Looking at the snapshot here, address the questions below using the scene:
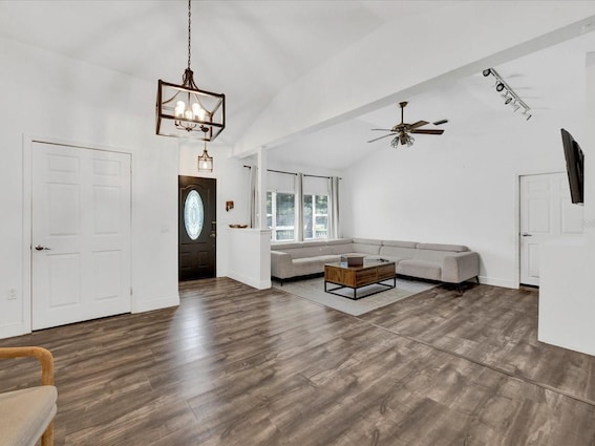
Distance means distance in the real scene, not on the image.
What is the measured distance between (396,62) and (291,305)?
3.35 m

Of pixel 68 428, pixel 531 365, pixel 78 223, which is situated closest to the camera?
pixel 68 428

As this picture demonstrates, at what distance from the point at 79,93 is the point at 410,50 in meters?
3.90

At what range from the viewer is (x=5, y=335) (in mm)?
2950

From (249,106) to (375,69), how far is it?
2.48 meters

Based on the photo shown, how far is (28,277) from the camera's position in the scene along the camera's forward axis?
3.09 metres

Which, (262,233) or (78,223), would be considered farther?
(262,233)

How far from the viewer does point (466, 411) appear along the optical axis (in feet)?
6.45

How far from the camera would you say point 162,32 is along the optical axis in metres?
3.15

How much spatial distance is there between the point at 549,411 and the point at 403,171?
5.88m

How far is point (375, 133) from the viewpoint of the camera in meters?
6.78

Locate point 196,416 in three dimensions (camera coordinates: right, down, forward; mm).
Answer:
(-675, 1288, 1844)

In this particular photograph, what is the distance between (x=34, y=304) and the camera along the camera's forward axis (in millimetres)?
3126

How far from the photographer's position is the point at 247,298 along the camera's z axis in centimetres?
453

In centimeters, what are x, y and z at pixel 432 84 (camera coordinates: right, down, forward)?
(133, -136, 283)

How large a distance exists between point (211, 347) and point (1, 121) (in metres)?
3.37

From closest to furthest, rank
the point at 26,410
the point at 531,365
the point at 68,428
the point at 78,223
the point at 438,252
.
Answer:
the point at 26,410
the point at 68,428
the point at 531,365
the point at 78,223
the point at 438,252

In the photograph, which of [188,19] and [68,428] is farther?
[188,19]

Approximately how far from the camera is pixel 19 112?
3.04m

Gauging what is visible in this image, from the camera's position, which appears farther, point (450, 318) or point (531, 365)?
point (450, 318)

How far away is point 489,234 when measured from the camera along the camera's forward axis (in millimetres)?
5728

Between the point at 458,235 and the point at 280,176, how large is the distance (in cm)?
430

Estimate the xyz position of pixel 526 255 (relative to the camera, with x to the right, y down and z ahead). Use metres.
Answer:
(4.20, 0.60, 5.37)
